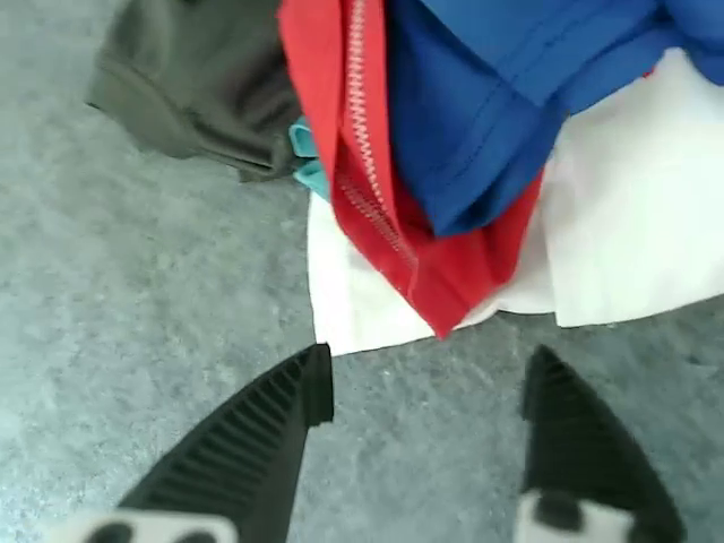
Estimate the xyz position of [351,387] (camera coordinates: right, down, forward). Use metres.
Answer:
(-0.004, 0.054, 0.239)

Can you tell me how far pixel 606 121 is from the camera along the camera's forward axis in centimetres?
20.8

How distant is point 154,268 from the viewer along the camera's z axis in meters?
0.26

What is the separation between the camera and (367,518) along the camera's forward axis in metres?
0.24

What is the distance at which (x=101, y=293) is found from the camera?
0.883 ft

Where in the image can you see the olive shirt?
[191, 80]

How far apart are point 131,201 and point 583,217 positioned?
0.22 meters

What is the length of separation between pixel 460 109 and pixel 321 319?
0.12m

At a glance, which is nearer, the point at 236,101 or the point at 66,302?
the point at 236,101

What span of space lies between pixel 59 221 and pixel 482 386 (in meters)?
0.24

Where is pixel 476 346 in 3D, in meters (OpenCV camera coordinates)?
(0.052, 0.033, 0.227)

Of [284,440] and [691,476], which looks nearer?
[284,440]

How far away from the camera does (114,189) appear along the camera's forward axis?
0.887ft

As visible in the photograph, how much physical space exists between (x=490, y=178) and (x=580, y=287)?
77mm

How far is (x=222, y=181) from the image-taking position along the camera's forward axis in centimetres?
25.7

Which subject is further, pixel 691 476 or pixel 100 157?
pixel 100 157

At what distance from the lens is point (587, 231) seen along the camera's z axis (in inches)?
8.17

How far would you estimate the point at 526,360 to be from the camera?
22.3cm
